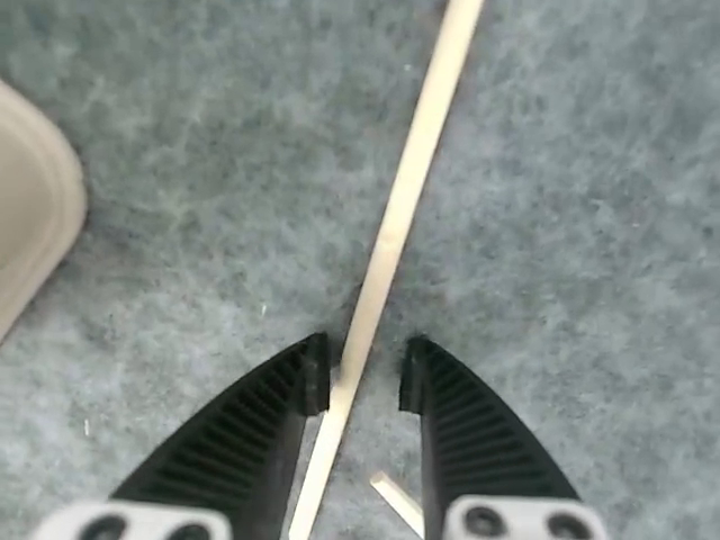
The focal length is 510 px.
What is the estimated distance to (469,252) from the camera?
13.0cm

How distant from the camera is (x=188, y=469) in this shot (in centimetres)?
8.7

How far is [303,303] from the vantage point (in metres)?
0.14

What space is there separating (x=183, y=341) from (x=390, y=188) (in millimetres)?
73

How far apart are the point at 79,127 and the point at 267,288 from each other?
0.06 metres

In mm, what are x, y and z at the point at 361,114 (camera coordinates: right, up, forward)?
(-2, 37, 120)

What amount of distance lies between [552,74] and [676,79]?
2.8 centimetres

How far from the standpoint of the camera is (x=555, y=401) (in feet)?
0.48

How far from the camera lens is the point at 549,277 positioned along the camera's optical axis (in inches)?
5.19

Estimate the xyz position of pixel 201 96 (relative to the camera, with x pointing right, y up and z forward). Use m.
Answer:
(-0.039, 0.041, 0.120)

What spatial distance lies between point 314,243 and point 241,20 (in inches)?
2.13

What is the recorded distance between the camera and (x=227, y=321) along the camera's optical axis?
14.1 cm

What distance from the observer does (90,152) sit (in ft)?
0.41

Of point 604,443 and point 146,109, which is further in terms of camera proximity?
point 604,443

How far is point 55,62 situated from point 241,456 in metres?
0.10

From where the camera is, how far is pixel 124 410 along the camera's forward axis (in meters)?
0.15

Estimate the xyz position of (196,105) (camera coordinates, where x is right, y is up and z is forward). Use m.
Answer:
(-0.041, 0.039, 0.121)

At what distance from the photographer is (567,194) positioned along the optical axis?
124mm

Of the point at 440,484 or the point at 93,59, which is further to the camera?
the point at 93,59

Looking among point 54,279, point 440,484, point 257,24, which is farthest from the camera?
point 54,279

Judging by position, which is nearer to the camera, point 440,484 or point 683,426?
point 440,484

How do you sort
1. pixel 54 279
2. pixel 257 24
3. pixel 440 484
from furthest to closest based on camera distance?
pixel 54 279 → pixel 257 24 → pixel 440 484
